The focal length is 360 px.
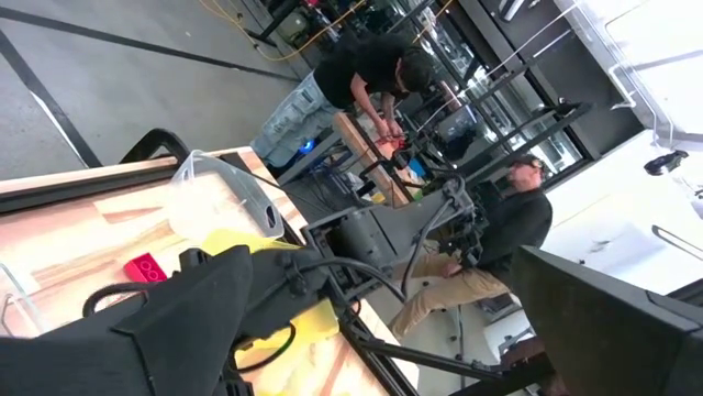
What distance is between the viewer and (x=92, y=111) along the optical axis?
1744 millimetres

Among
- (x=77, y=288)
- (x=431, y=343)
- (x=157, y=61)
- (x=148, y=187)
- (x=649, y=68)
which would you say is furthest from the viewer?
(x=649, y=68)

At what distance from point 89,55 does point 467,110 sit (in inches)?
117.16

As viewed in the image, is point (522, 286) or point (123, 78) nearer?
point (522, 286)

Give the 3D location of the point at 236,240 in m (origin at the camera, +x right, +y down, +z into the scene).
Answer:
(-0.200, 0.066, 0.607)

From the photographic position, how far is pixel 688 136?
3.596m

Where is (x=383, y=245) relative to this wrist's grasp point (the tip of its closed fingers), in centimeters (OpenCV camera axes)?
(2.2, 2.8, 27.1)

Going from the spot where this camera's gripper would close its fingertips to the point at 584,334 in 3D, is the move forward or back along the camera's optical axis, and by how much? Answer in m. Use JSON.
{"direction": "back", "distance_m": 0.032}

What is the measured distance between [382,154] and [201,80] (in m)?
1.653

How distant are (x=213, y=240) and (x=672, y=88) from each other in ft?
14.860

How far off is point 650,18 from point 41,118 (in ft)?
14.726

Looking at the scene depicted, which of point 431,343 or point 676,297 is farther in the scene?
point 431,343

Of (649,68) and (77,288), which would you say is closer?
(77,288)

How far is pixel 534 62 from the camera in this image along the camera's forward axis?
4132 mm

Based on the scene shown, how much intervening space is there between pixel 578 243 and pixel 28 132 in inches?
189.88

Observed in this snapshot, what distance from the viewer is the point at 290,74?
471.0 cm

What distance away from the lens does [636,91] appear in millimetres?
3816

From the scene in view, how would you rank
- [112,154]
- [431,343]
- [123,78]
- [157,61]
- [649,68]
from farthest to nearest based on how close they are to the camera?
1. [649,68]
2. [431,343]
3. [157,61]
4. [123,78]
5. [112,154]

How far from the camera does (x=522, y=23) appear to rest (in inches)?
160.35

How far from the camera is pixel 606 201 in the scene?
401.1 centimetres

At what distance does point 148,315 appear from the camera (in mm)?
63

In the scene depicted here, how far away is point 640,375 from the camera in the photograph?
0.065 m

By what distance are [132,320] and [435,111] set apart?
368.0cm

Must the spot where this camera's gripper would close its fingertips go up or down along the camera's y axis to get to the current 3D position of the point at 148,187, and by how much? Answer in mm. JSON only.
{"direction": "up", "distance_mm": 43}

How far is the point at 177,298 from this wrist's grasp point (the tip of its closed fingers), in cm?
6.0

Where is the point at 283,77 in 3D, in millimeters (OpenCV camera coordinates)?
(-876, -1555, 4461)

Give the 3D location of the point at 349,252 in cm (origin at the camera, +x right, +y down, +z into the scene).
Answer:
(-0.4, 5.1, 35.8)
